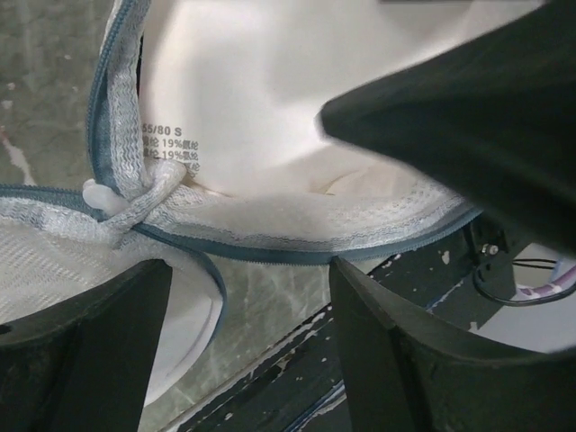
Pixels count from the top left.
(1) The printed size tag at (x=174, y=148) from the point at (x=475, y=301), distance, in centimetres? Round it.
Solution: 34
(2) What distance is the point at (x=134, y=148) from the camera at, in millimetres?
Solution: 114
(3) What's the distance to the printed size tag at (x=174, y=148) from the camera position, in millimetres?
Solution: 123
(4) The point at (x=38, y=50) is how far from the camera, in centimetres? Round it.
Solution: 18
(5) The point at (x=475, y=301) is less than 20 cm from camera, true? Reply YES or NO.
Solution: NO
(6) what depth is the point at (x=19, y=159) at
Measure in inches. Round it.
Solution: 7
